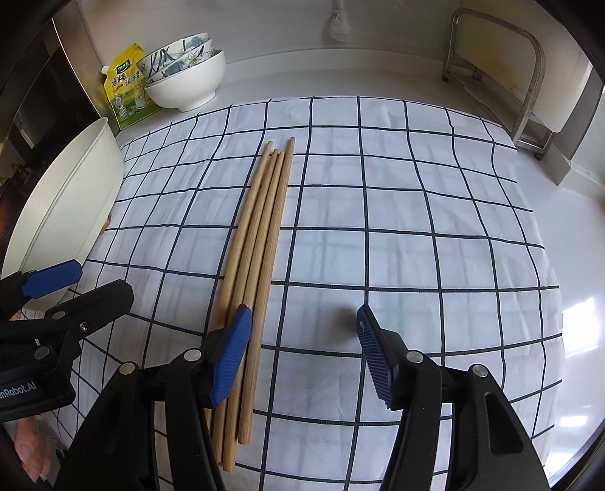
1. The point at <113, 207> — depth? No need to be exact.
It's roughly 8 inches from the lens.
2. Give me the direct distance from the point at <358, 384> to the point at <113, 207>. No need to be exact.
Straight line: 12 inches.
3. How far back from the lens is the point at <369, 164>? No need to be exact.
It's roughly 7 inches from the lens.
4. Give the 3D distance separating the point at <244, 90> and the point at <303, 363>. No need to be exact.
roughly 15 inches
5. Need depth of the point at <303, 363> from the camera. No need to be exact.
I'd say 5 inches.
6. what is distance of the point at <244, 90> to the camera
No need to be exact.
Roughly 11 inches.
7. Tell me the distance from the viewpoint to the point at <358, 384>. No need to be exact.
Approximately 4 inches.
8. Estimate, in the real 3D scene, the distance from the point at <369, 164> to the point at <188, 265>. No need to be exact.
approx 6 inches
